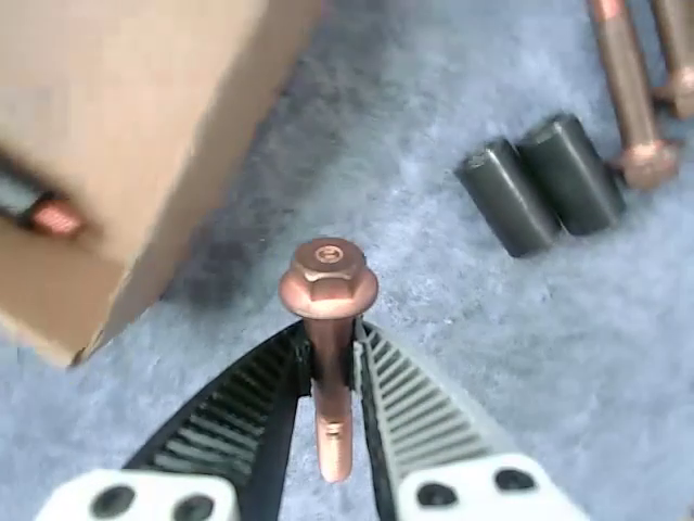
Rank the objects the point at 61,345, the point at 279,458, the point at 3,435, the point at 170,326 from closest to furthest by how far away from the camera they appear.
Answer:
the point at 279,458 → the point at 61,345 → the point at 170,326 → the point at 3,435

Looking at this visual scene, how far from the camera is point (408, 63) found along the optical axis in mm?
147

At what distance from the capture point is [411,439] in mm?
88

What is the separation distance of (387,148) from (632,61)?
71 millimetres

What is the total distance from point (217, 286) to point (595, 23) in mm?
146

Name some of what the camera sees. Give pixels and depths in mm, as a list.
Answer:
- copper bolt (329,280): 104 mm
- cardboard box (142,119): 160 mm

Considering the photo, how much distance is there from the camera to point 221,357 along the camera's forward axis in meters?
0.193

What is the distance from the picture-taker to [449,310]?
0.175 meters

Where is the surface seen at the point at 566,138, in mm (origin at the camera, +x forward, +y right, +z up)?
(136, 61, 34)

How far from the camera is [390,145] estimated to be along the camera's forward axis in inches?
6.16

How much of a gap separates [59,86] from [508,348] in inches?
6.93

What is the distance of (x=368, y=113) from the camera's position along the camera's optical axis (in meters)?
0.154

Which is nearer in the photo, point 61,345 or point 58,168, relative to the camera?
point 61,345

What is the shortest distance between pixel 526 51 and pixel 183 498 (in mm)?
141

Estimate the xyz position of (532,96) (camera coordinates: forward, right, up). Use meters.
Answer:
(0.147, 0.056, 0.049)

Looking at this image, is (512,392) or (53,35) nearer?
(53,35)

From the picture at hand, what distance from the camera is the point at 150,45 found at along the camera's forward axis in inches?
5.93

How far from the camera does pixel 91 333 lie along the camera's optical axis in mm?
148
